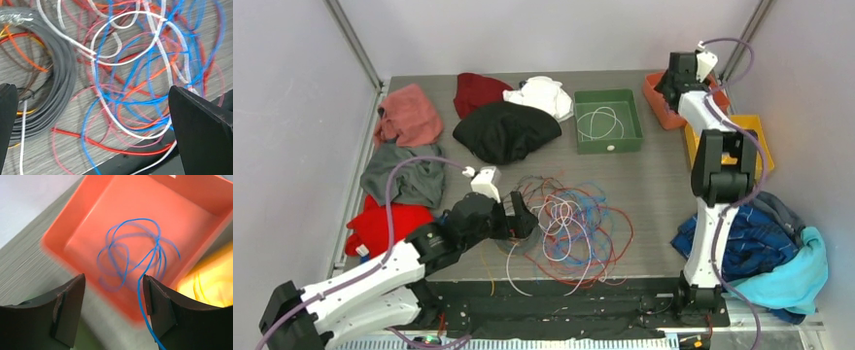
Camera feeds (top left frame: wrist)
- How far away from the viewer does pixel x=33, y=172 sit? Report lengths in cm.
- Roughly 25.1 cm.
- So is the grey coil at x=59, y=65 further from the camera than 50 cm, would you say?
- No.
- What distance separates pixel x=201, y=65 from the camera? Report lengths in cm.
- Roughly 36.7 cm.
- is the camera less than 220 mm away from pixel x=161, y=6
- No.
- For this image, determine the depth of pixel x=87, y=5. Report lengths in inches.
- Roughly 10.5 in.
